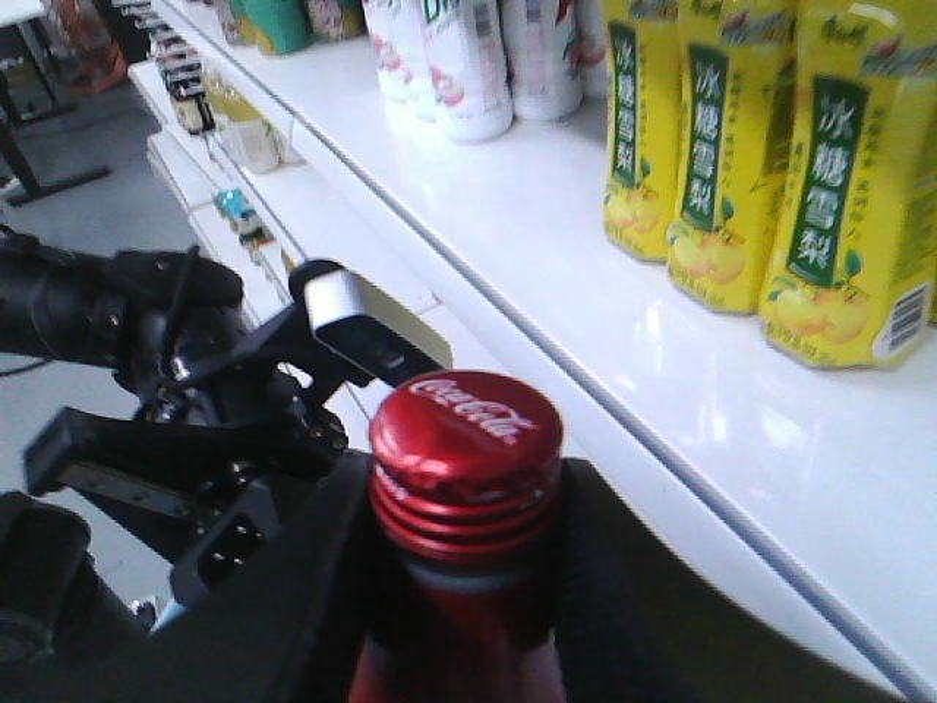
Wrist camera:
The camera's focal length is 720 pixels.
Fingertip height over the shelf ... 16 centimetres.
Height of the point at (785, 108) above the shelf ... 12 centimetres.
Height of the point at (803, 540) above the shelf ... 0 centimetres.
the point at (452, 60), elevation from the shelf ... 7 centimetres.
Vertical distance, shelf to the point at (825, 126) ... 12 centimetres.
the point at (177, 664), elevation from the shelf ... 20 centimetres.
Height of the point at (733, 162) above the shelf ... 10 centimetres.
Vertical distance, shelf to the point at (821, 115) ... 13 centimetres.
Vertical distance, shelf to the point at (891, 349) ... 2 centimetres.
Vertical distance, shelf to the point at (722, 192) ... 8 centimetres.
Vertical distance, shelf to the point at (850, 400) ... 0 centimetres.
